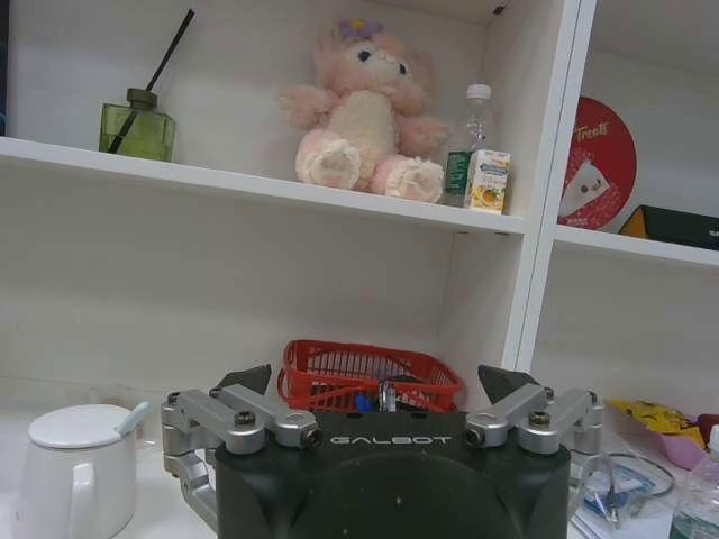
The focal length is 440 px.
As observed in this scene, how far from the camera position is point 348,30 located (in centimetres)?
61.0

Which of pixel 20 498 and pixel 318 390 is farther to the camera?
pixel 318 390

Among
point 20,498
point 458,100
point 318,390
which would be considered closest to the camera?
point 20,498

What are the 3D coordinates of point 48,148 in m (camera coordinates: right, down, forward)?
(-0.298, -0.123, 0.425)

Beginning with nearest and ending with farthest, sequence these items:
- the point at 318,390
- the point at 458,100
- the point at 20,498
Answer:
the point at 20,498 < the point at 318,390 < the point at 458,100

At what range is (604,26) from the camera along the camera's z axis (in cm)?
64.5

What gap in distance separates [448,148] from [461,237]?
5.97 inches

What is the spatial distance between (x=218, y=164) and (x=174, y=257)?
159mm

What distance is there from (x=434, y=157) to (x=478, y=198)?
0.12 metres

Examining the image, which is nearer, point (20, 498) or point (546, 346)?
point (20, 498)

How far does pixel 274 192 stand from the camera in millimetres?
458

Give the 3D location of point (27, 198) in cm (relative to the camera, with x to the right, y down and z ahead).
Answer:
(-48.0, -11.2, 63.9)

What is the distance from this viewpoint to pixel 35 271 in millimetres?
652

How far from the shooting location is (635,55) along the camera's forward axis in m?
0.72

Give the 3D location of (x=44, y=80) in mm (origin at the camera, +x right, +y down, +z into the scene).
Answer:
(-445, -280, 626)

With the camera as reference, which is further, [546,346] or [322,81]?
[546,346]

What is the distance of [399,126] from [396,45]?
109 mm

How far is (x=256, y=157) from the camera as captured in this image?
0.67 meters

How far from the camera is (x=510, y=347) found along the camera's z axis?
1.669 ft

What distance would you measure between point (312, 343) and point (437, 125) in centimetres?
37.7

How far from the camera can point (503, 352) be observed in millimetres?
509

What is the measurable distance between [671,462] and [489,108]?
2.089 feet

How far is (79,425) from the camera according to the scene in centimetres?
37.4
